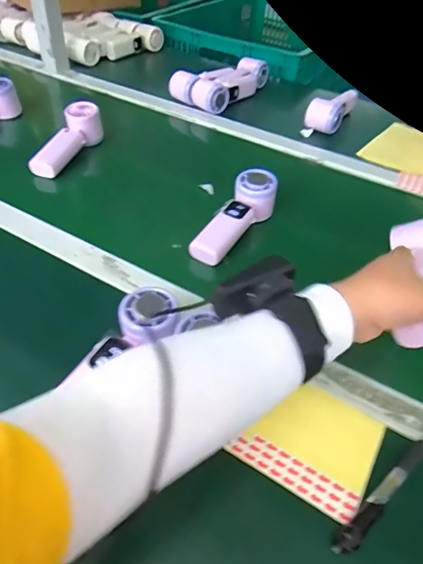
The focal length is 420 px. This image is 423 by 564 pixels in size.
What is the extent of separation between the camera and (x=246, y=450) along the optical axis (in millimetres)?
359

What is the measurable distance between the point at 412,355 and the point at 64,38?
1012mm

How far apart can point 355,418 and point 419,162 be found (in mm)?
559

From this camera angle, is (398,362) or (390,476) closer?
(390,476)

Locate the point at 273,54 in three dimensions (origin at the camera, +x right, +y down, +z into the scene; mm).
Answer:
(154, -567, 1048)

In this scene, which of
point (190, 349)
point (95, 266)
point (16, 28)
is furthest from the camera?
point (16, 28)

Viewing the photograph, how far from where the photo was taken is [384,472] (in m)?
0.350

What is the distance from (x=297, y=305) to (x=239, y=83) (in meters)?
0.721

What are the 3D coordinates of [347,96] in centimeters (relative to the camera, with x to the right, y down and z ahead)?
(28.1, -38.3, 86.7)

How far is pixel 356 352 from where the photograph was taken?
0.871 m

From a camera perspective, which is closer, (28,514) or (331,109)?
(28,514)

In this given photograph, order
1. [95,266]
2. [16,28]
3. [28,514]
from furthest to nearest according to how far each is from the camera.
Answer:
1. [16,28]
2. [95,266]
3. [28,514]

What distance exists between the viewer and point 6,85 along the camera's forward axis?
2.529 ft

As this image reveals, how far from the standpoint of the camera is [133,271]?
51.3cm

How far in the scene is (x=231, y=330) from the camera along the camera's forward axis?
290 millimetres

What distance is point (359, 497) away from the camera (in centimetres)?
33.8

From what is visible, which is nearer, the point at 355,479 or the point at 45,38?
the point at 355,479

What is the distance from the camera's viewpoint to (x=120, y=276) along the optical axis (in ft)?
1.674

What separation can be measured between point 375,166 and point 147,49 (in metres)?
0.712

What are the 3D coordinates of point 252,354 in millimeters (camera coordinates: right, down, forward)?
(28, 49, 287)

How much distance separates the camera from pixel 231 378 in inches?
11.05

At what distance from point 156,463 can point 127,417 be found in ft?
0.116

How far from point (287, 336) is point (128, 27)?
112.8cm
